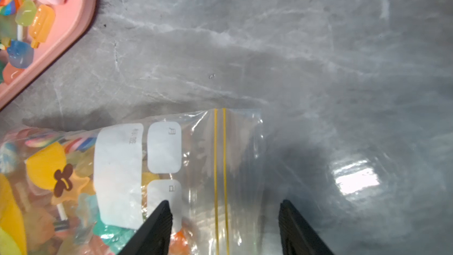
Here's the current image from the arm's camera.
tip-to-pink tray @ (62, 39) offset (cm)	12.3 to the left, then 6.9 up, then 7.9 forward
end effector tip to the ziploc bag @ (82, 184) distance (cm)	8.5
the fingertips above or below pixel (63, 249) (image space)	above
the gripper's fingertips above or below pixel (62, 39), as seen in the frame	below
